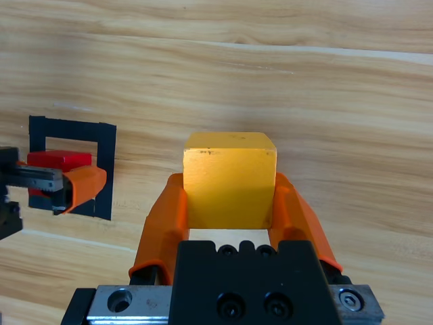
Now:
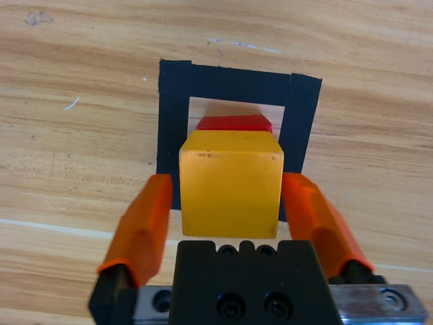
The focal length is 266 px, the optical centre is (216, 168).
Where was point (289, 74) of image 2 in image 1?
[98, 122]
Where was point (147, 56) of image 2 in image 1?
[22, 113]
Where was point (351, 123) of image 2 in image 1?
[137, 152]
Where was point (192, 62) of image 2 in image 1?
[45, 117]
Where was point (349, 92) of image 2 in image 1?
[133, 133]
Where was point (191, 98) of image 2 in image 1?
[46, 137]
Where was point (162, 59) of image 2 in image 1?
[30, 115]
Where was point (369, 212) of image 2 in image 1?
hidden
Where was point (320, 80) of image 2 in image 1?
[115, 126]
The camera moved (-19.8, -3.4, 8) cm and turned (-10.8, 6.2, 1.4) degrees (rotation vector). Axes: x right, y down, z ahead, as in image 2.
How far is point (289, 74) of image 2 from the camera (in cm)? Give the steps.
Match in image 1: (98, 122)
Lens distortion: small
With the camera's turn undone = (98, 122) rotated by (10.8, -6.2, -1.4) degrees = (52, 67)
Parallax in x = 52 - 289 = -237 px
Pixels from centre = 52 - 216 = -164 px
Depth = (focal length * move right - pixels from centre * move ahead) / parallax = (266 * (-19.8) - (-164) * 8) / (-237) = (-5266.8 - (-1312)) / (-237) = -3954.8 / (-237) = 16.7 cm
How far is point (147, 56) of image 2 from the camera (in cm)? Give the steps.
Match in image 1: (22, 113)
Lens distortion: small
With the camera's turn undone = (22, 113) rotated by (10.8, -6.2, -1.4) degrees = (-43, 56)
Parallax in x = -43 - 147 = -190 px
Pixels from centre = -43 - 216 = -259 px
Depth = (focal length * move right - pixels from centre * move ahead) / parallax = (266 * (-19.8) - (-259) * 8) / (-190) = (-5266.8 - (-2072)) / (-190) = -3194.8 / (-190) = 16.8 cm
